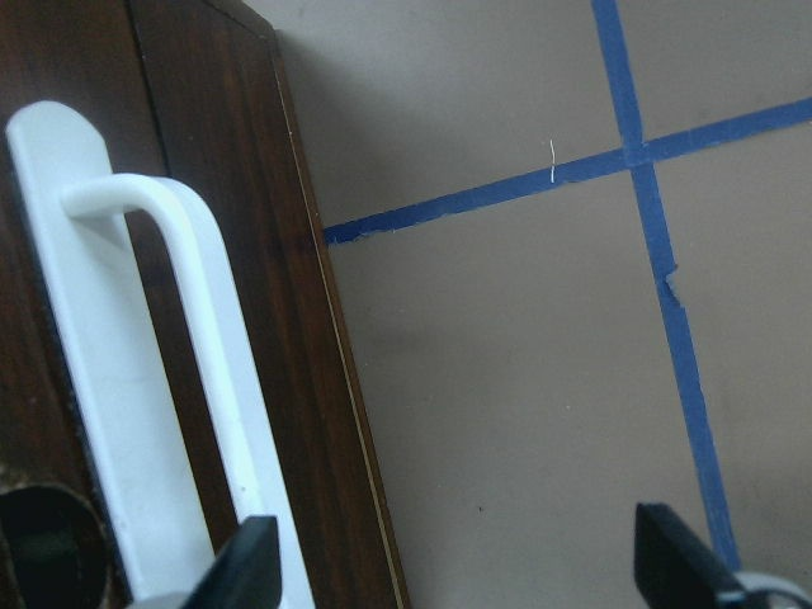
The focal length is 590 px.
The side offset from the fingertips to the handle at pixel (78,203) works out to 8.9 cm to the left.
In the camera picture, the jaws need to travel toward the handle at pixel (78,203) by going up.
